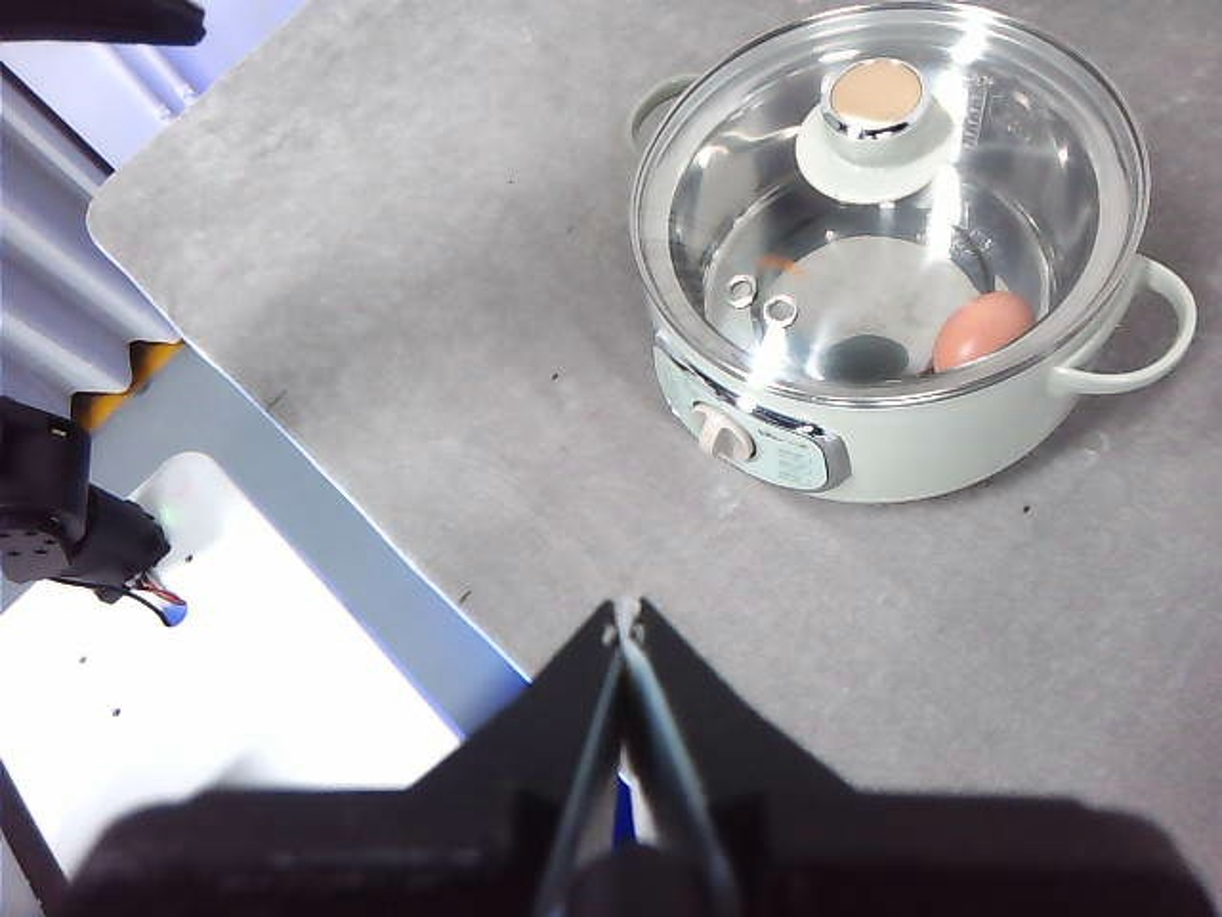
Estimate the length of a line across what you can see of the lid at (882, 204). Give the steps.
Actual size ~ 24.1 cm
Edges: (635, 235), (1147, 171)
Size in pixels = sqrt((1147 - 635)**2 + (235 - 171)**2) = 516 px
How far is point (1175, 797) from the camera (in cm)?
40.4
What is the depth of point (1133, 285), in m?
0.39
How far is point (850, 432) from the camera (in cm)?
39.6
